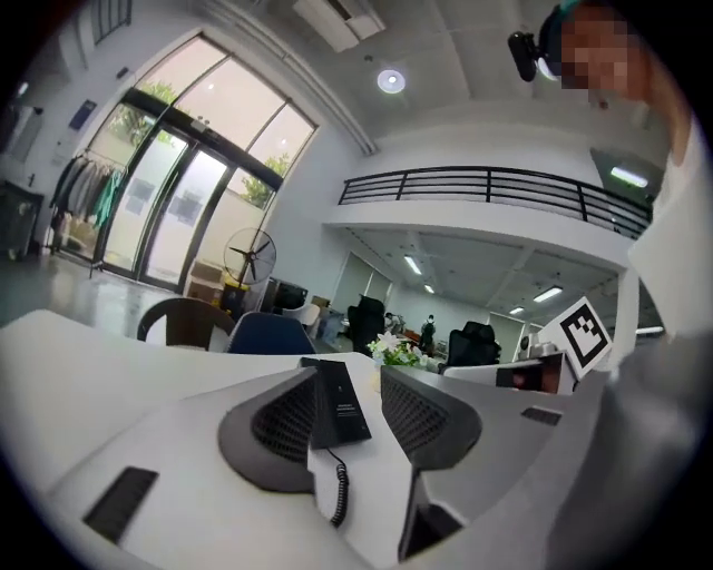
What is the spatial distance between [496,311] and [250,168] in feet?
24.276

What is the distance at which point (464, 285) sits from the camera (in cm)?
441.7

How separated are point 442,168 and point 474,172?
1.753ft

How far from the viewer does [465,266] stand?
3.402 m

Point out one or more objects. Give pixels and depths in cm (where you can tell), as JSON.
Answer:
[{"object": "telephone", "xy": [333, 402], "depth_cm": 29.3}, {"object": "cord", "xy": [340, 491]}]

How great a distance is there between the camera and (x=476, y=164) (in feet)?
6.790

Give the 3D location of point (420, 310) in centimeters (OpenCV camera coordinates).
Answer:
(215.8, 77.5, 507.9)

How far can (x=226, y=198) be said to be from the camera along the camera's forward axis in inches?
91.24

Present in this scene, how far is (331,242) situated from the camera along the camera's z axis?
12.861 ft

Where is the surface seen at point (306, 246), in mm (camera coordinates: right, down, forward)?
(-959, -829, 3454)

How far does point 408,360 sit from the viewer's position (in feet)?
1.559

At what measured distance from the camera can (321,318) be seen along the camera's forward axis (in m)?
3.523

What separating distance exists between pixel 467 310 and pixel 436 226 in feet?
11.719

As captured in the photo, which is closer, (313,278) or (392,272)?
(313,278)

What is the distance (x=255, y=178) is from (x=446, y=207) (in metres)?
3.282

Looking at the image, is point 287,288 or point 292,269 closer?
point 287,288

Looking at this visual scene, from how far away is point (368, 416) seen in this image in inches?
13.69

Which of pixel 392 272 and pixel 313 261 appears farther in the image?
pixel 392 272
